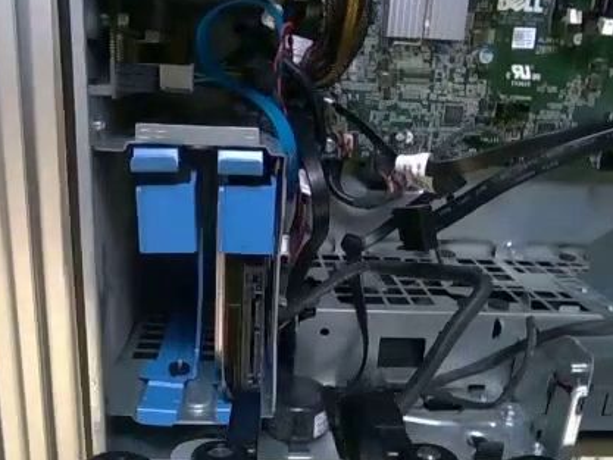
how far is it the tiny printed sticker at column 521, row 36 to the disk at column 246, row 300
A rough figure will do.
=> Estimated: 0.23 meters.
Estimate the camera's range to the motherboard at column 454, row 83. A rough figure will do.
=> 0.34 meters from the camera.
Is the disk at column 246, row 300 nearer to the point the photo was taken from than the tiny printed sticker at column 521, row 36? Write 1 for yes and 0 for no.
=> 1
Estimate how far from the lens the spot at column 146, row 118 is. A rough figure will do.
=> It's roughly 0.24 meters from the lens.
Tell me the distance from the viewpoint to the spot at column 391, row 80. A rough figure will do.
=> Estimated at 0.34 meters.
